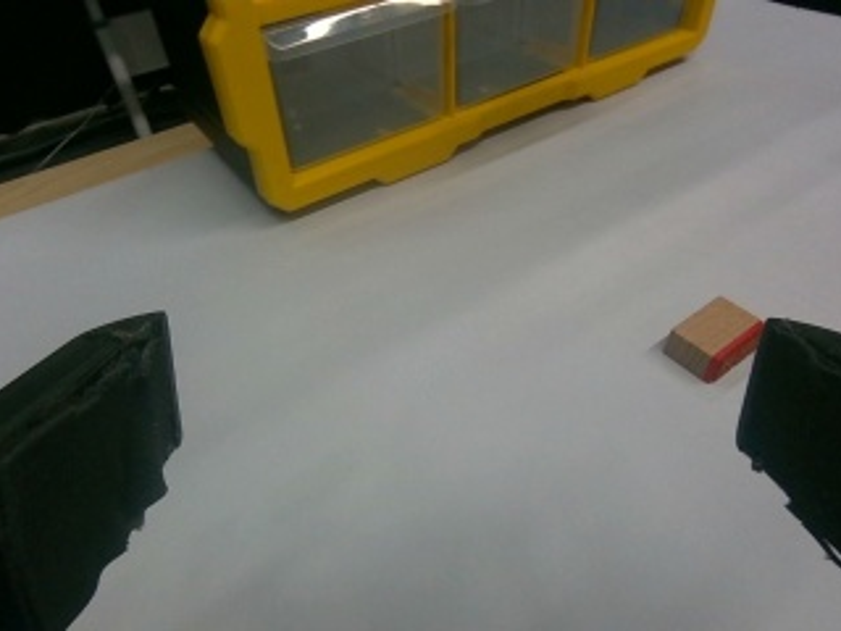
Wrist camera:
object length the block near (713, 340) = 1.5 in.
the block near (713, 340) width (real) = 1.1 in.
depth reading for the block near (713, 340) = 9.4 in.
